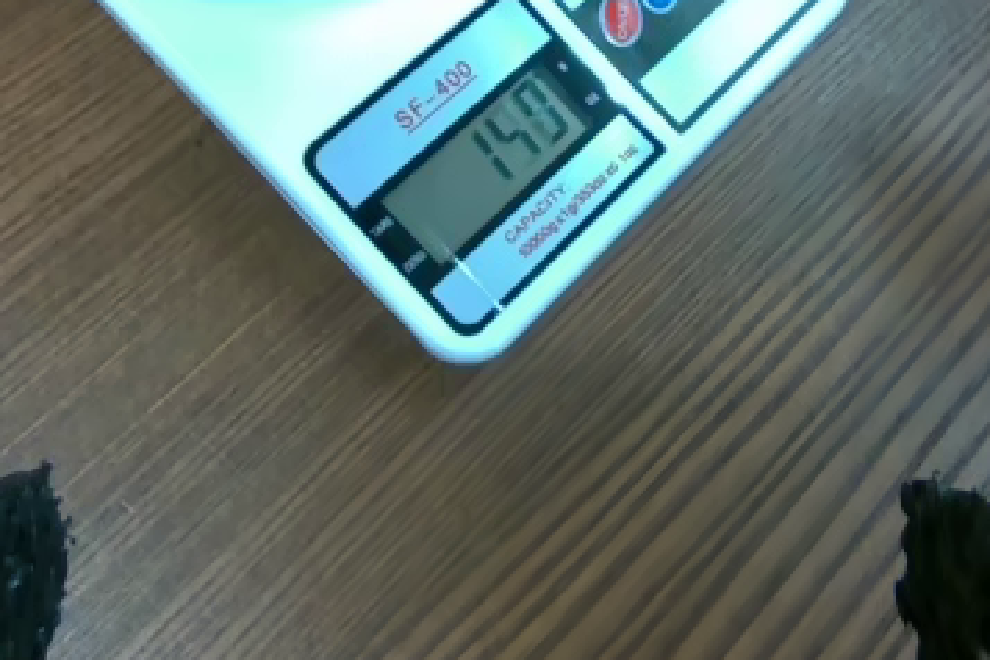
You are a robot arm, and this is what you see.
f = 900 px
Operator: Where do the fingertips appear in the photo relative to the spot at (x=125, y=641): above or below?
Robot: Above
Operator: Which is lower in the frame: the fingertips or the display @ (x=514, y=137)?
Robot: The fingertips
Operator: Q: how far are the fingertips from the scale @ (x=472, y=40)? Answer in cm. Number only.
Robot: 14.0
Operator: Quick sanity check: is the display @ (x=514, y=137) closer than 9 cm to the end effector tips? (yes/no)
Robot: No
